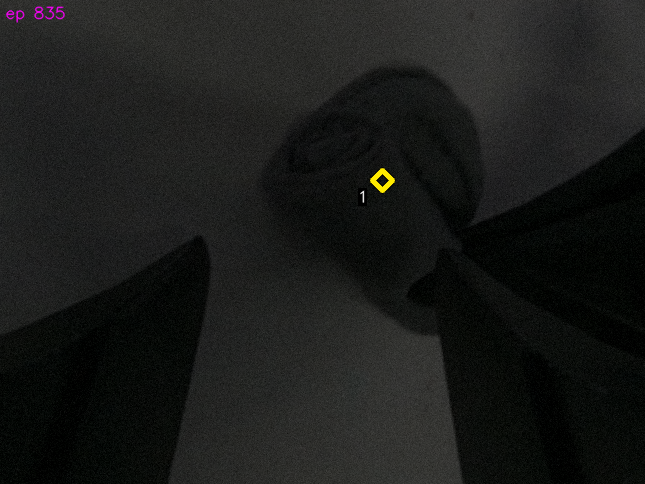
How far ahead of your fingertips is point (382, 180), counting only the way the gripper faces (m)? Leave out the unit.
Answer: 0.03
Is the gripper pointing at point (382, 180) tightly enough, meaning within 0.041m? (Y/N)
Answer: Y
